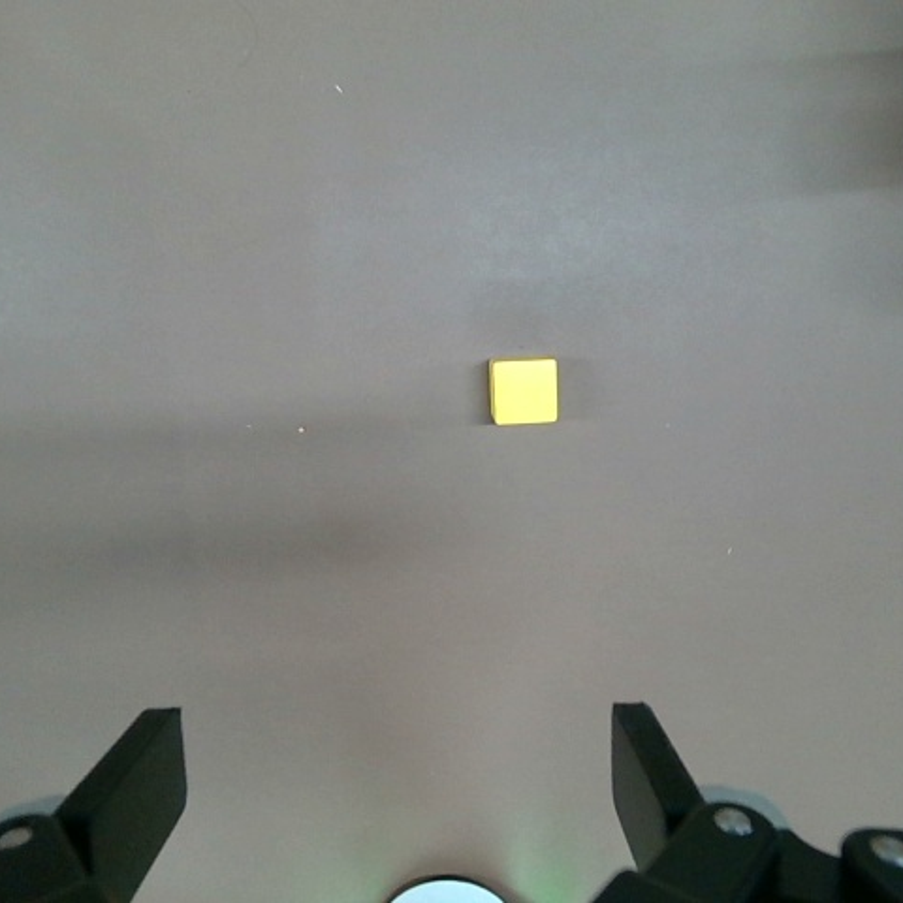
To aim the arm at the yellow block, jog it 7.7 cm right and 6.1 cm up.
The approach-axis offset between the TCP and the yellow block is 41.6 cm.
